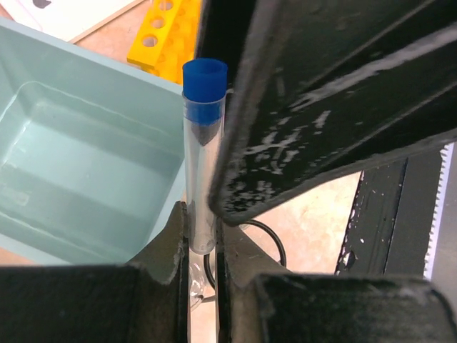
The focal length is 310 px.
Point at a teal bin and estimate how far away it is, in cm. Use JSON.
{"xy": [41, 132], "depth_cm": 44.8}
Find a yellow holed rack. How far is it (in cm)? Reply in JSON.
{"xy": [163, 48], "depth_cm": 40.5}
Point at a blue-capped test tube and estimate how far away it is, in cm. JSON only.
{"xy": [205, 71], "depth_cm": 8.3}
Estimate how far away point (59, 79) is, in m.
0.394
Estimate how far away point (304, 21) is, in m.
0.053
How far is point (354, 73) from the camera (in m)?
0.060
